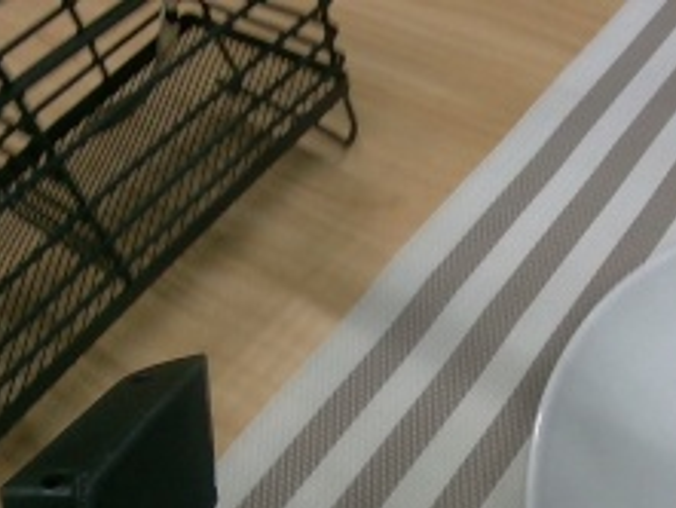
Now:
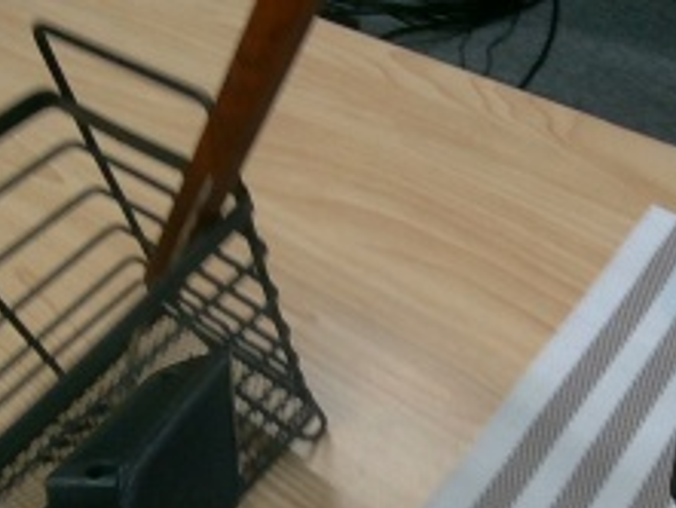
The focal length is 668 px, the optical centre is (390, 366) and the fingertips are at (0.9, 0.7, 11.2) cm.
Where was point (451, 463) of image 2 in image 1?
[481, 158]
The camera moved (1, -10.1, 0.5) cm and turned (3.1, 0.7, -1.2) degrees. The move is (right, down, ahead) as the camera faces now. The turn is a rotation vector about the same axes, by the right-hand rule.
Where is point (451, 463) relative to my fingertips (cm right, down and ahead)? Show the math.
Same point in image 1: (481, 158)
Lens distortion: small
Corrected for the turn = (481, 158) rotated by (-3.1, -0.7, 1.2) degrees = (475, 199)
Disparity in y = 199 - 463 = -264 px
Pixels from centre = 199 - 366 = -167 px
Depth = (focal length · move down - pixels from centre · move ahead) / disparity = (668 · (-10.1) - (-167) · 0.5) / (-264) = (-6746.8 - (-83.5)) / (-264) = -6663.3 / (-264) = 25.2 cm
Right of the camera = (x - centre x) · depth / focal length = (451 - 390) · 25.2 / 668 = 2.3 cm
Down from the camera = (y - centre y) · depth / focal length = (463 - 366) · 25.2 / 668 = 3.7 cm
From the fingertips = (right, down, depth) - fingertips = (2.3, 3.7, 25.2) - (0.9, 0.7, 11.2) = (1.4, 3.0, 14.0) cm
Would the fingertips close on that exact spot? no
